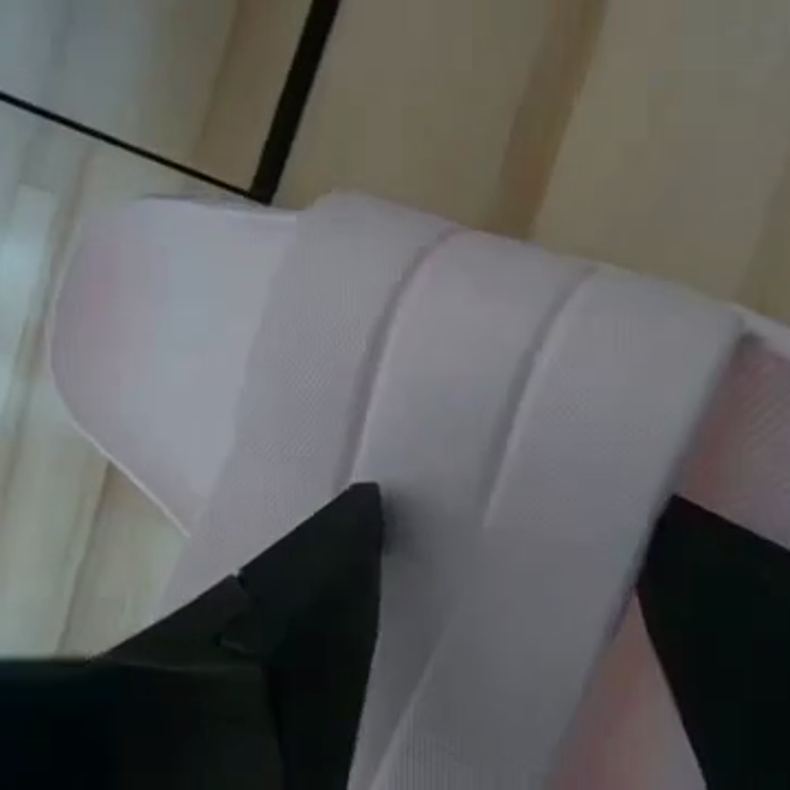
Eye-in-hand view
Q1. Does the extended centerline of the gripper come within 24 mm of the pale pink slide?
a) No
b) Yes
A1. a) No

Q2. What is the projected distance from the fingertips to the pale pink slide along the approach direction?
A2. 14 mm

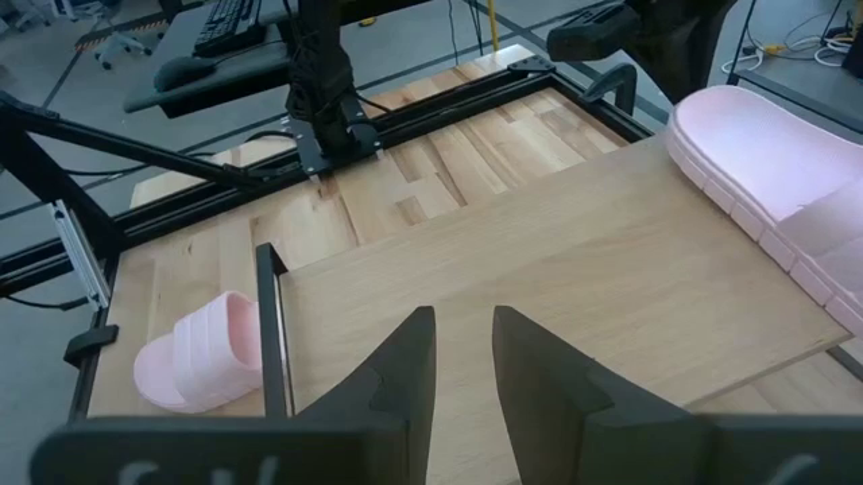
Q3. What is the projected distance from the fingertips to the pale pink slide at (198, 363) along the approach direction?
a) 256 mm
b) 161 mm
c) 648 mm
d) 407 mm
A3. a) 256 mm

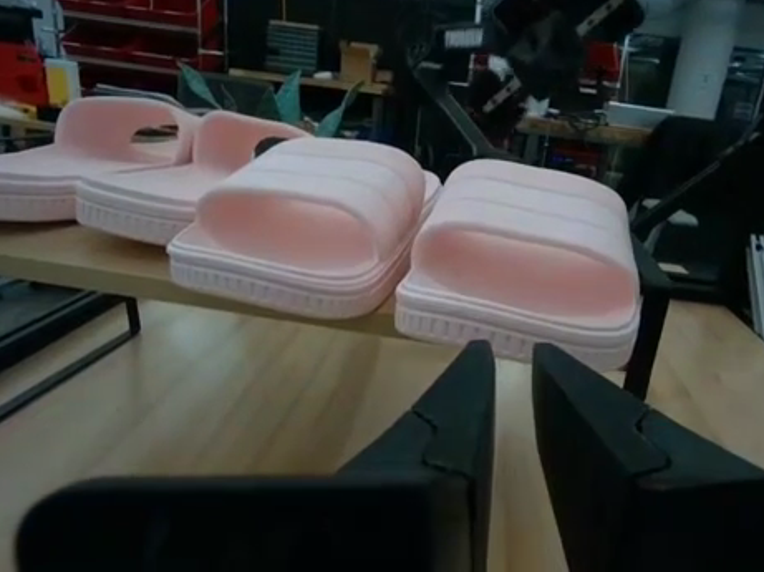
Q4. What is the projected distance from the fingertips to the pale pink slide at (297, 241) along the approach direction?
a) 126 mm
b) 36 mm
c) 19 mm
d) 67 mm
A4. a) 126 mm

